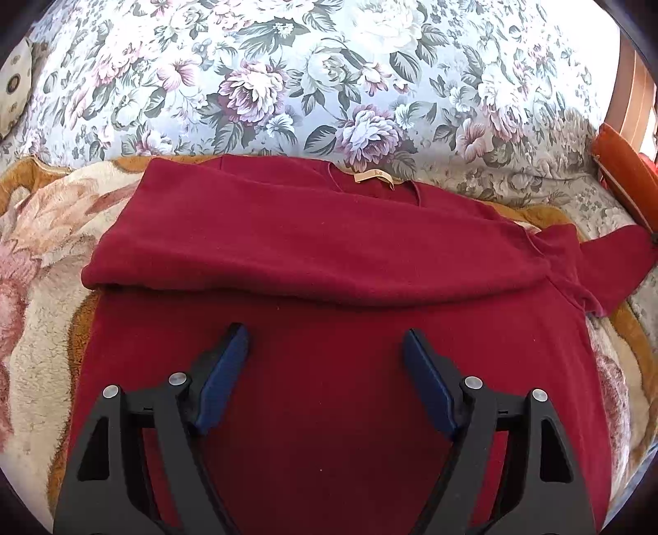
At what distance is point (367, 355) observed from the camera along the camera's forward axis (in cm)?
11.2

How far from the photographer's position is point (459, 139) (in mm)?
285

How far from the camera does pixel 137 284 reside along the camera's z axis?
0.348 ft

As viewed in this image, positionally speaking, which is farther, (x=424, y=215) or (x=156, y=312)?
(x=424, y=215)

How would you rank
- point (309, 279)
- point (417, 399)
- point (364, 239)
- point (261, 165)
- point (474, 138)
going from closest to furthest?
point (417, 399) < point (309, 279) < point (364, 239) < point (261, 165) < point (474, 138)

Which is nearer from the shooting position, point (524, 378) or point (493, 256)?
point (524, 378)

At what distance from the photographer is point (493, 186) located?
0.323m

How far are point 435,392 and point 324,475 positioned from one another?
5.3 centimetres

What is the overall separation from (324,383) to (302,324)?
30 millimetres

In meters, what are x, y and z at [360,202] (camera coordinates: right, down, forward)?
(0.025, -0.050, 0.184)

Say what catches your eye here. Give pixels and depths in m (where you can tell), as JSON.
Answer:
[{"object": "orange cushion", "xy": [625, 181]}, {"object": "tan neck label", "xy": [376, 174], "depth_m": 0.258}, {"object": "floral back cushion", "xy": [287, 82], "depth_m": 0.235}, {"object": "plush cream-and-tan blanket", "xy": [36, 231]}]

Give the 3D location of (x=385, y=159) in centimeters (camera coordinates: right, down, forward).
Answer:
(7.6, -14.1, 29.9)

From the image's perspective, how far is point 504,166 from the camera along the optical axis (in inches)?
11.99

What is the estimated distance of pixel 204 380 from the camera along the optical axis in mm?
69

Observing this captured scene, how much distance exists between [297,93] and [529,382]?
0.344 m

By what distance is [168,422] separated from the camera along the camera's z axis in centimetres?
5.0

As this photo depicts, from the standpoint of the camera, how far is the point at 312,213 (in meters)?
0.166

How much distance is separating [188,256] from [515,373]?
0.192m
